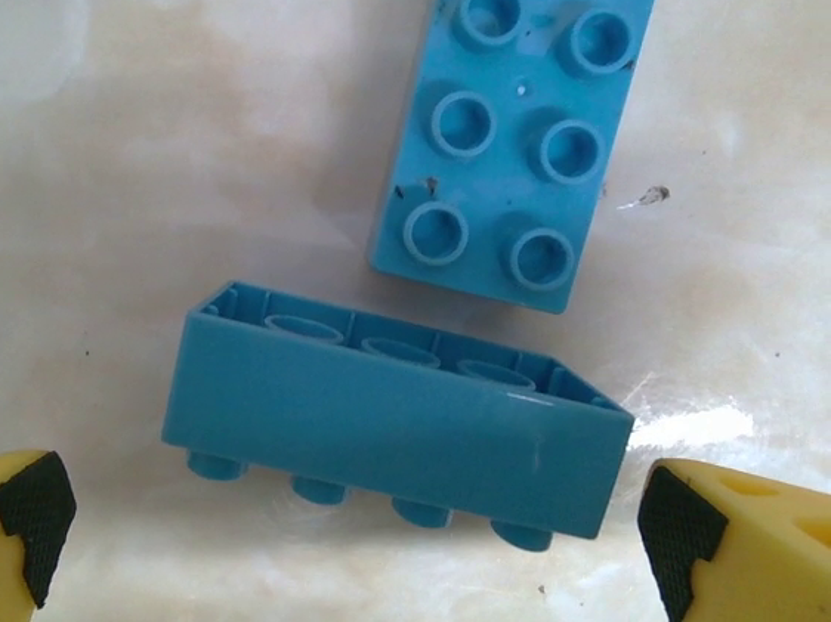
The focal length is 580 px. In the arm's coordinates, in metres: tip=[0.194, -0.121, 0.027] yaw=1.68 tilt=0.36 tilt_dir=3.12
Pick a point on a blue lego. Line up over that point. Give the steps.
Blue lego: pixel (395, 423)
Going straight down, the gripper lands at: (353, 484)
Offset right in the image ≈ 0.005 m
Offset up in the image ≈ 0.015 m
Image right, in the arm's axes = (cos(yaw), sin(yaw)) = (cos(1.68), sin(1.68)) = (-0.109, 0.994)
Image up, in the arm's axes = (-sin(yaw), cos(yaw)) = (-0.994, -0.109)
Move = offset right × image right + offset up × image up = 0.005 × (-0.109, 0.994) + 0.015 × (-0.994, -0.109) = (-0.015, 0.003) m
New position = tip + move = (0.194, -0.121) + (-0.015, 0.003) = (0.179, -0.118) m
Distance to move = √((-0.015)² + 0.003²) = 0.015 m
Lined up before moving (within 0.02 m)? 0.015 < 0.02, so yes
